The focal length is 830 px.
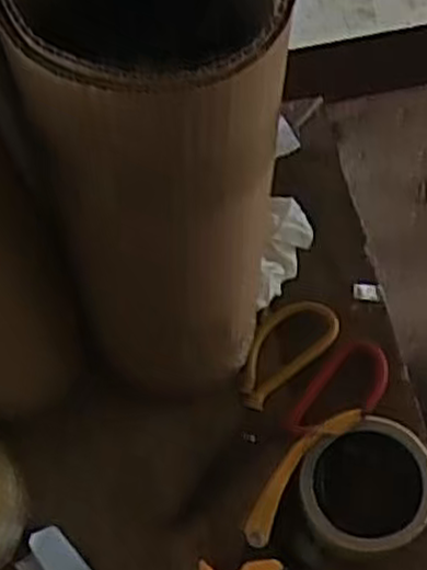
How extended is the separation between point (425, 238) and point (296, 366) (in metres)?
0.794

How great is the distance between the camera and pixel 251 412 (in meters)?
0.610

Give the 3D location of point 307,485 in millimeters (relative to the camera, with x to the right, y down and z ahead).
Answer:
(62, 133, 540)

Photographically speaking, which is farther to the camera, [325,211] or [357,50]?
[357,50]

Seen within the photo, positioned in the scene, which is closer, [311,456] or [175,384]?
[311,456]

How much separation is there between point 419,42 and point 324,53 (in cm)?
12.2

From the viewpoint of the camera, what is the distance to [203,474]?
602mm

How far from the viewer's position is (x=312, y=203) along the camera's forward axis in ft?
2.177

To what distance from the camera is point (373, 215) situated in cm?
132.5

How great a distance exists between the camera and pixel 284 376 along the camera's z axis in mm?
630

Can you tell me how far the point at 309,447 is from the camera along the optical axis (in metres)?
0.545

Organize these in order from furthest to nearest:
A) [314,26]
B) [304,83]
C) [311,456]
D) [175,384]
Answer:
[314,26]
[304,83]
[175,384]
[311,456]

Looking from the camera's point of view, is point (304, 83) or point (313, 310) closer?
point (313, 310)

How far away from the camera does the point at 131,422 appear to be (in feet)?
1.964

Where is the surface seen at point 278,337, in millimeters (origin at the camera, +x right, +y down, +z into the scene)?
(51, 41, 645)

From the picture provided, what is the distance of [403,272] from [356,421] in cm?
85.2

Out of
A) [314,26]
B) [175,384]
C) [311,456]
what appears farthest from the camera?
[314,26]

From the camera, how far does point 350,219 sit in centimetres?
66.8

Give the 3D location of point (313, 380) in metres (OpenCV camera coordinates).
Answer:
(0.076, 0.073, 0.627)

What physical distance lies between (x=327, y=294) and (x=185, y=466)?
0.175 metres

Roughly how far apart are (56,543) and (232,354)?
185 mm

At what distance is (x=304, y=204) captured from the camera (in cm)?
66.1

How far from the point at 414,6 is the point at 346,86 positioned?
0.517 feet
